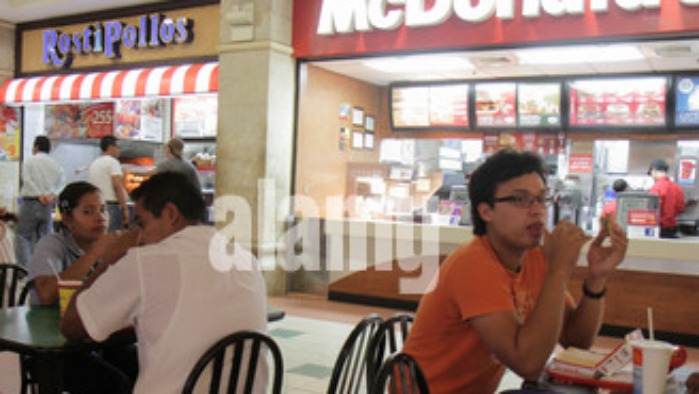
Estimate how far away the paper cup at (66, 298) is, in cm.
249.2
